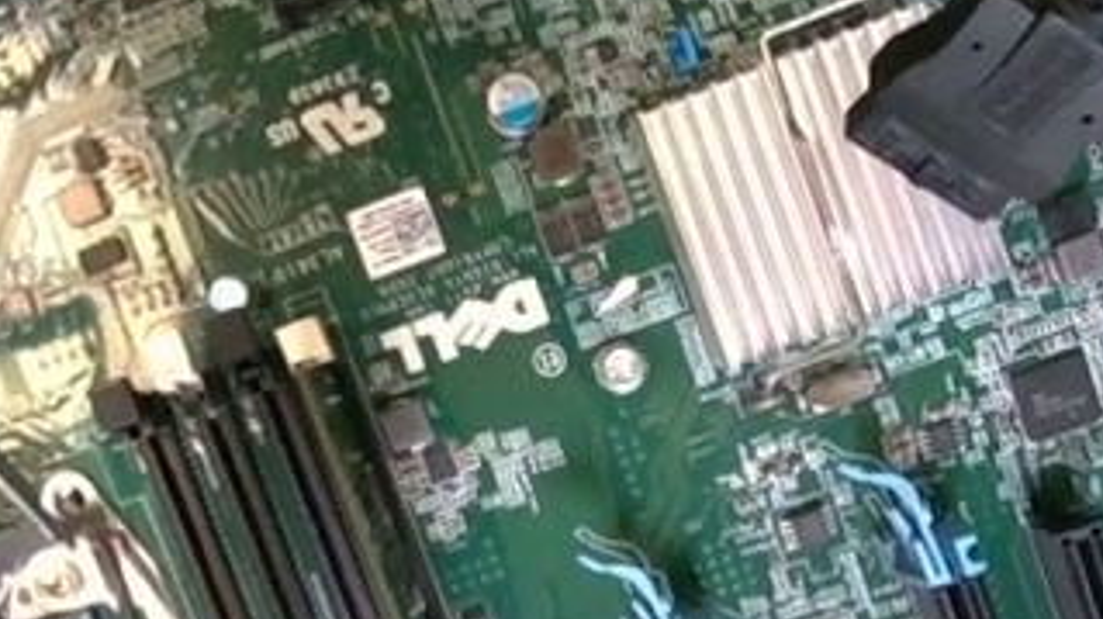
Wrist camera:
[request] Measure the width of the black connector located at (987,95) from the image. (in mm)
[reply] 24 mm wide.
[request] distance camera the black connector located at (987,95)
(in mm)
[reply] About 144 mm.
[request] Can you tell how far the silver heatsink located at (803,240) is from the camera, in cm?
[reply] Roughly 20 cm.
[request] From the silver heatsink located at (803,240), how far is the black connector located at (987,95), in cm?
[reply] Estimated: 6 cm.
